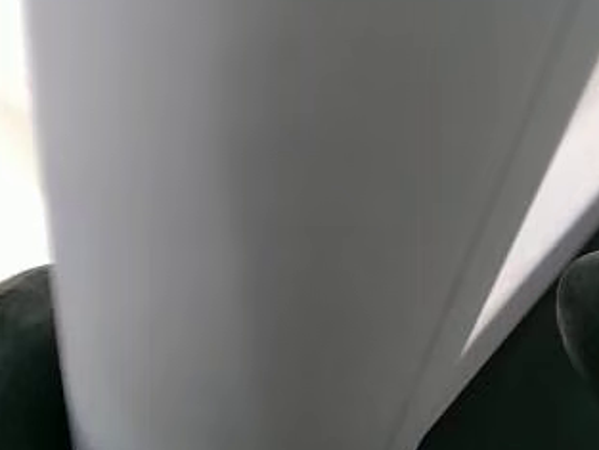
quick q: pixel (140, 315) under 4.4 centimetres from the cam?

no

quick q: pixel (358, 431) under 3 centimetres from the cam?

no

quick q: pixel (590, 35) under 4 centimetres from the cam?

no

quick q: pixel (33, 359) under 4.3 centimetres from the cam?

no

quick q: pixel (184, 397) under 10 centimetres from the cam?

yes

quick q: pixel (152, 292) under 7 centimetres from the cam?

yes

